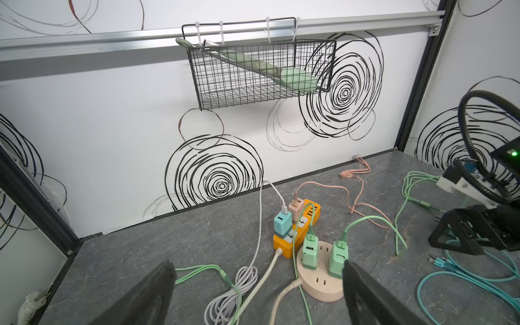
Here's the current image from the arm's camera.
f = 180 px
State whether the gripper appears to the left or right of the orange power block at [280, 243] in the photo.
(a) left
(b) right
a
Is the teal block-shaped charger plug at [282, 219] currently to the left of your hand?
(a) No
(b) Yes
a
